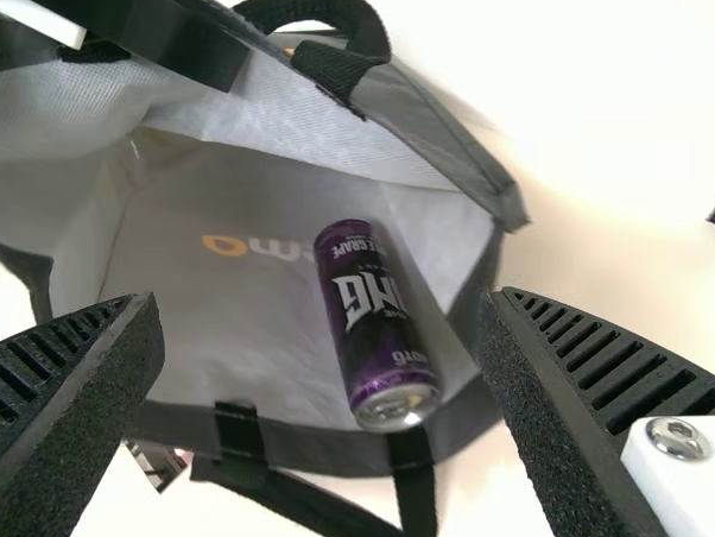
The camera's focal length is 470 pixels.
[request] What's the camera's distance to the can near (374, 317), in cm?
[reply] 29.9 centimetres
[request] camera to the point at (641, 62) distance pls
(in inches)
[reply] 12.8 inches
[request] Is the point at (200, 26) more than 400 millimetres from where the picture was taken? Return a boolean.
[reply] false
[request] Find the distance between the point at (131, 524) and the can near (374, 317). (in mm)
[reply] 231 millimetres
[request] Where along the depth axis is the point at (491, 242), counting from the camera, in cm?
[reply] 20.1 centimetres
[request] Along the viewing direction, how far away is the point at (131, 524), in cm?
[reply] 32.6 centimetres
